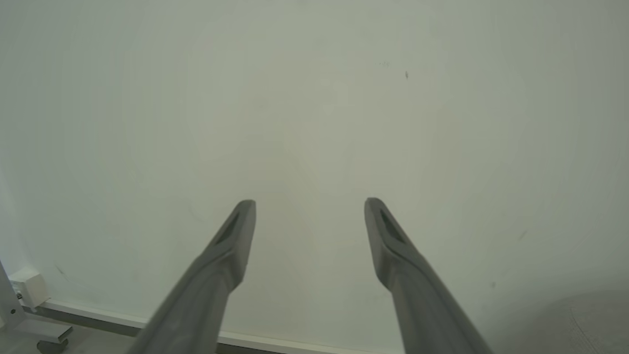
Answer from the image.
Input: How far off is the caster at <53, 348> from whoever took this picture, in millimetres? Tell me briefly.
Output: The camera is separated from the caster at <53, 348> by 593 mm.
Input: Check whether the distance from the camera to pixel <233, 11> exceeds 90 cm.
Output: no
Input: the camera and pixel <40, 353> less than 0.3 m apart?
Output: no
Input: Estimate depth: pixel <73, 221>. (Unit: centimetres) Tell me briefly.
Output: The z-distance from the camera to pixel <73, 221> is 60.6 cm.
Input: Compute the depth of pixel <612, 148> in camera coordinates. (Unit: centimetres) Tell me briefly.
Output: In camera coordinates, pixel <612, 148> has a depth of 32.8 cm.
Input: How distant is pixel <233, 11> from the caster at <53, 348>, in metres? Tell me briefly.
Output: A straight line from the caster at <53, 348> to pixel <233, 11> would be 0.837 m long.
